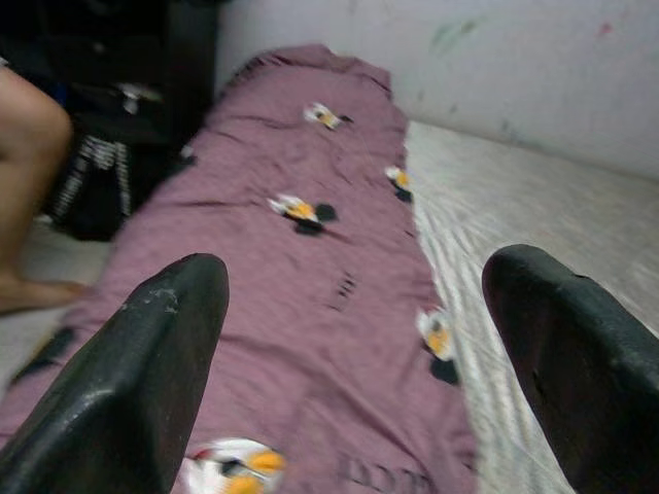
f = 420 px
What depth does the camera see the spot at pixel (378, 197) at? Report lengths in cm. 88.3 cm
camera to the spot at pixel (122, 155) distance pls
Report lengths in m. 1.062 m
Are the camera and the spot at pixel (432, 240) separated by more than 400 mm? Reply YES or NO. YES
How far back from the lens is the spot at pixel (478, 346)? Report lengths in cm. 63.5 cm
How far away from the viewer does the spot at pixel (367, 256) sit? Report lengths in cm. 71.0 cm
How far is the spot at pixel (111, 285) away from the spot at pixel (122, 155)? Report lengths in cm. 62.4 cm
